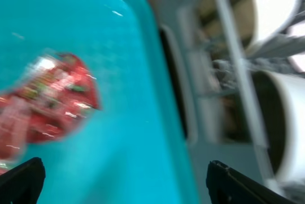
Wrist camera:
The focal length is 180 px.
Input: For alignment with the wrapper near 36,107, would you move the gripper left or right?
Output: Left, no doubt.
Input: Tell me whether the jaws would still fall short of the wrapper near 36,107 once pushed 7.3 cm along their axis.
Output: No.
